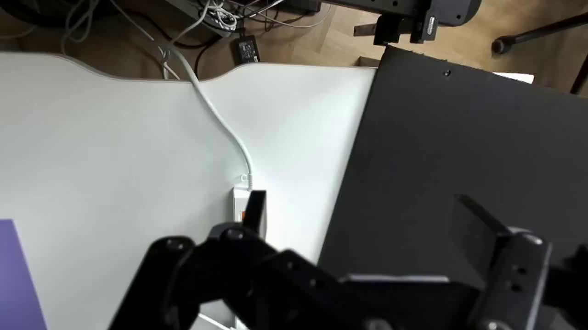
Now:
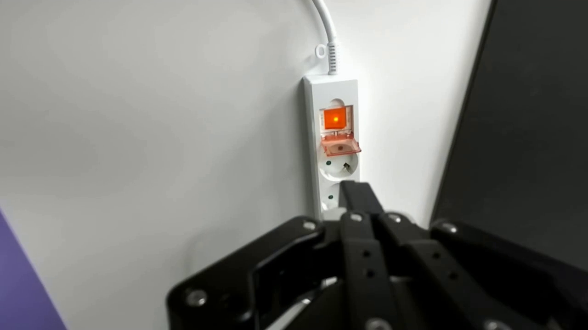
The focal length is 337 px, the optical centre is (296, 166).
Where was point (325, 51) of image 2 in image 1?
[246, 177]
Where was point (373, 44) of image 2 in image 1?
[277, 173]
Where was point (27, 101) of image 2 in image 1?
[56, 186]
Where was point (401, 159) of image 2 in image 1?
[294, 238]
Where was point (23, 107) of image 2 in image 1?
[53, 189]
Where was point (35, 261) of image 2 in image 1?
[37, 283]
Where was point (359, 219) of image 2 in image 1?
on the gripper
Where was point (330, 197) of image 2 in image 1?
hidden
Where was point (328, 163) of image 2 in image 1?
hidden
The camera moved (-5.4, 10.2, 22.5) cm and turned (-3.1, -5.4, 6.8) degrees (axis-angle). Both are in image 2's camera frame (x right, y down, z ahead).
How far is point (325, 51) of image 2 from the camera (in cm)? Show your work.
In image 1: (246, 177)
Lens distortion: small
Without the rotation = (246, 177) rotated by (3.1, 5.4, -6.8) degrees = (279, 163)
Disparity in y = 163 − 51 = 112 px
Pixels from centre = 163 − 166 = -3 px
Depth = (focal length × move down − pixels from centre × move ahead) / disparity = (337 × 10.2 − (-3) × 22.5) / 112 = (3437.4 − (-67.5)) / 112 = 3504.9 / 112 = 31.3 cm
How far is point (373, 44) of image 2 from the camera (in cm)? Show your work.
In image 1: (277, 173)
Lens distortion: small
Without the rotation = (277, 173) rotated by (3.1, 5.4, -6.8) degrees = (309, 155)
Disparity in y = 155 − 44 = 111 px
Pixels from centre = 155 − 166 = -11 px
Depth = (focal length × move down − pixels from centre × move ahead) / disparity = (337 × 10.2 − (-11) × 22.5) / 111 = (3437.4 − (-247.5)) / 111 = 3684.9 / 111 = 33.2 cm
